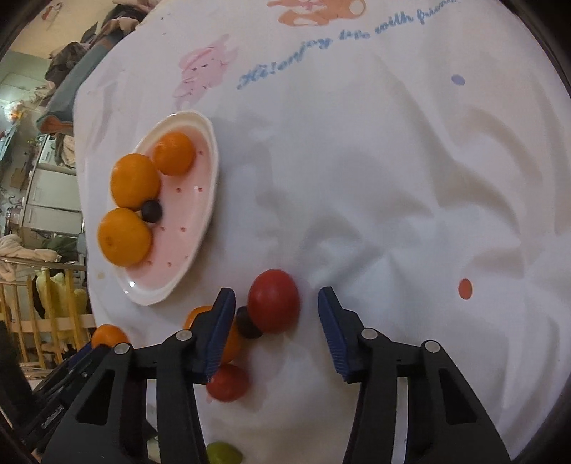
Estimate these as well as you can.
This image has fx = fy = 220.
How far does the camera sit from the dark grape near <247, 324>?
13.0 centimeters
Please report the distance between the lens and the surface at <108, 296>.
21.7 centimeters
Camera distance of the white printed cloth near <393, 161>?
10.8 centimeters
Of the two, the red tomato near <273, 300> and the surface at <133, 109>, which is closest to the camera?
The red tomato near <273, 300>
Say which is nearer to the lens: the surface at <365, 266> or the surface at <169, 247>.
The surface at <365, 266>
